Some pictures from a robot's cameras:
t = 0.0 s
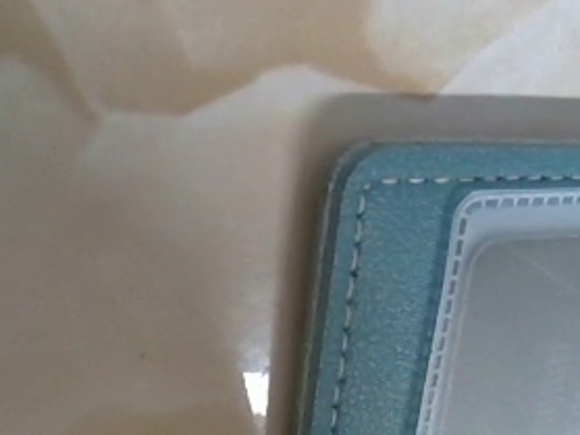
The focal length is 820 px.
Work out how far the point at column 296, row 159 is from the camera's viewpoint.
Roughly 8.0 centimeters from the viewpoint.

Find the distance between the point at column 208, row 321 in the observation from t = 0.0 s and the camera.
8.0 centimeters or so.

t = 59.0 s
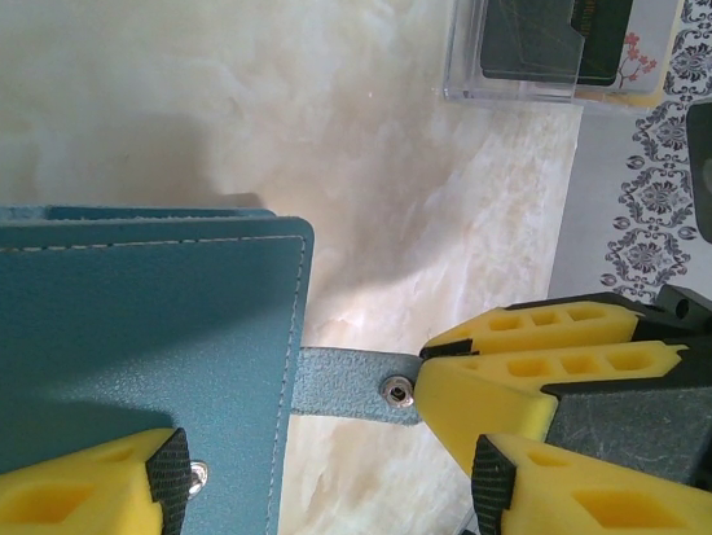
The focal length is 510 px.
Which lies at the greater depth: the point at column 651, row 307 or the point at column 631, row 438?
The point at column 651, row 307 sits farther back.

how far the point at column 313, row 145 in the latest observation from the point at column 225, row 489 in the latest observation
Somewhere around 9.2 centimeters.

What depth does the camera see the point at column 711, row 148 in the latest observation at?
Depth: 14.5 centimeters.

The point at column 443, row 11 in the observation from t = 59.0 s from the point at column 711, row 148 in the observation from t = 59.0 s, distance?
approx 10.3 centimeters

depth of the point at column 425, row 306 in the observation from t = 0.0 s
Its depth is about 8.8 centimeters.

